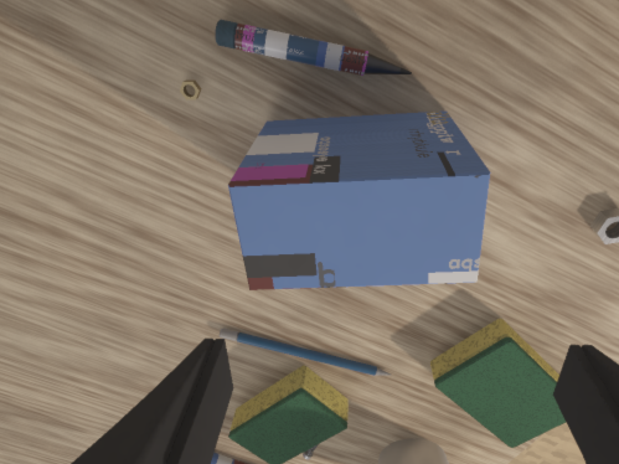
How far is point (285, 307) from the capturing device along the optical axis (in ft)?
1.087

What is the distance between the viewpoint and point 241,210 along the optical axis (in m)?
0.186

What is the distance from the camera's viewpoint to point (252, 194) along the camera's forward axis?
0.182m

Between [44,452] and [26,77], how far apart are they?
0.366 meters

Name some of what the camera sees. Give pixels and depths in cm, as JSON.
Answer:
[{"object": "pen", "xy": [300, 352], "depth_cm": 34.4}, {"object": "sponge", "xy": [500, 383], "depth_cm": 31.7}, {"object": "nut", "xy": [186, 93], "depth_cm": 25.8}, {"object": "marker", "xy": [302, 50], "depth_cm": 23.2}, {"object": "box", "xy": [360, 202], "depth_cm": 17.9}]

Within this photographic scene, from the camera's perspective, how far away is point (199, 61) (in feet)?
0.826

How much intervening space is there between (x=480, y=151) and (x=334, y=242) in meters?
0.128

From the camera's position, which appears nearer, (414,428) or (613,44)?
(613,44)

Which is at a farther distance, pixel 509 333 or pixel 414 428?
pixel 414 428

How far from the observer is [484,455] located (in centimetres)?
40.0

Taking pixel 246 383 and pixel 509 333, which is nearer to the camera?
pixel 509 333

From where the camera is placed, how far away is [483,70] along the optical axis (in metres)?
0.240

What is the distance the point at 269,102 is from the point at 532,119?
152 millimetres

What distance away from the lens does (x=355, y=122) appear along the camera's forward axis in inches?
9.69

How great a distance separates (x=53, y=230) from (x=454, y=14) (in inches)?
11.25

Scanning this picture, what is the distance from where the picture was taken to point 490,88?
24.4cm

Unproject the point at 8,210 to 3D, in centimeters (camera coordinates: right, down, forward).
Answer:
(-20.0, -1.4, 31.0)

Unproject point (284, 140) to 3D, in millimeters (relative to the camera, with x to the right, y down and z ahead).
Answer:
(-12, -46, 227)
